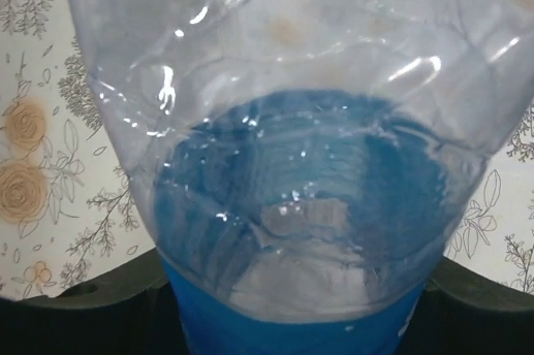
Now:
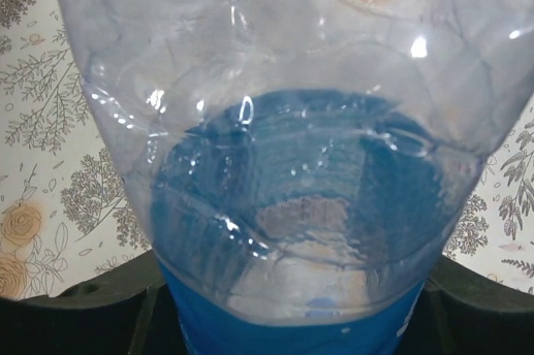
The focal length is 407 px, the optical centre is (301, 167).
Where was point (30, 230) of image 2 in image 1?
[36, 132]
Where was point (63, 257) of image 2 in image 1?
[78, 159]
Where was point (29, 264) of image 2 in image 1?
[44, 169]
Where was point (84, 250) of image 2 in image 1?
[98, 148]
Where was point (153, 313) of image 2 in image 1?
on the gripper
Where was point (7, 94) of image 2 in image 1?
out of view
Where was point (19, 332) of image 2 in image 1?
on the gripper
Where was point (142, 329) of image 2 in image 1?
on the gripper
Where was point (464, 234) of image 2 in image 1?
out of view
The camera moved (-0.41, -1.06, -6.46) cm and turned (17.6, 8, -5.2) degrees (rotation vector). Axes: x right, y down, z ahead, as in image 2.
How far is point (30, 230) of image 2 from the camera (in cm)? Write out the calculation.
In image 1: (36, 132)
Lens distortion: small
Corrected for the turn = (36, 132) rotated by (-17.6, -8, 5.2) degrees = (-59, 232)
Shift in x = -59 - 30 = -89 px
Pixels from centre = -59 - 301 = -360 px
Depth = (focal length * move right - pixels from centre * move ahead) / shift = (407 * (-0.41) - (-360) * (-6.46)) / (-89) = (-166.87 - 2325.6) / (-89) = -2492.47 / (-89) = 28.0 cm
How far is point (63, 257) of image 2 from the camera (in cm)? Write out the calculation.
In image 1: (78, 159)
Lens distortion: small
Corrected for the turn = (78, 159) rotated by (-17.6, -8, 5.2) degrees = (-17, 266)
Shift in x = -17 - 63 = -80 px
Pixels from centre = -17 - 301 = -318 px
Depth = (focal length * move right - pixels from centre * move ahead) / shift = (407 * (-0.41) - (-318) * (-6.46)) / (-80) = (-166.87 - 2054.28) / (-80) = -2221.15 / (-80) = 27.8 cm
